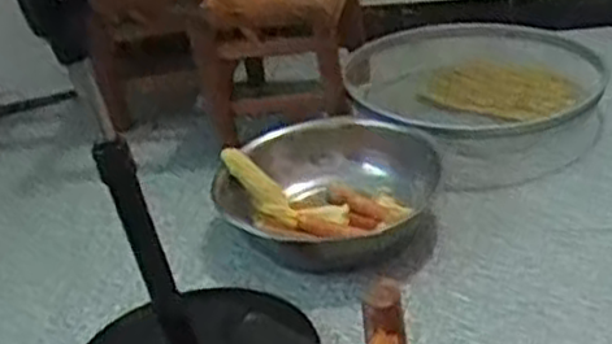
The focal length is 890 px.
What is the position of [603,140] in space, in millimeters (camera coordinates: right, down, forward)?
(534, -56, 1580)

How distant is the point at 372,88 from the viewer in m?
1.76

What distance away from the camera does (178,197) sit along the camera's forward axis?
1596mm

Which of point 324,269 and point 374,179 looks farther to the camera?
point 374,179

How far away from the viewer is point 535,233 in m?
1.39

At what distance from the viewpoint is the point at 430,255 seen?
4.435ft

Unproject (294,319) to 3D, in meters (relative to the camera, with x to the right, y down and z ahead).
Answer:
(-0.017, 0.214, 1.277)

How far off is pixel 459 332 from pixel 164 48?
2.576ft

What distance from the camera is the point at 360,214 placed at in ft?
4.78

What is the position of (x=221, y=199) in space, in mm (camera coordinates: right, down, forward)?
(-139, 45, 1461)

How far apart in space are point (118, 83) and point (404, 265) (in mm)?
719

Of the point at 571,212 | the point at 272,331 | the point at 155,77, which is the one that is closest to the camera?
the point at 272,331

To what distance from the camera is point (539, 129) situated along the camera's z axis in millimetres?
1507

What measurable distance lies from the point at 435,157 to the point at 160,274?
55.2 centimetres

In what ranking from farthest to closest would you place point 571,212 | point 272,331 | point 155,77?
point 155,77 > point 571,212 > point 272,331

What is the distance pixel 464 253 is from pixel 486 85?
0.50 metres

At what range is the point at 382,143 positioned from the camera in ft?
4.94

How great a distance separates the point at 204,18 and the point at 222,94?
13.9cm

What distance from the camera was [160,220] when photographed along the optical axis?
1555mm

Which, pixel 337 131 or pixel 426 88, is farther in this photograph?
pixel 426 88

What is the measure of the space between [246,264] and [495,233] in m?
0.40

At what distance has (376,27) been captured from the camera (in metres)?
1.93
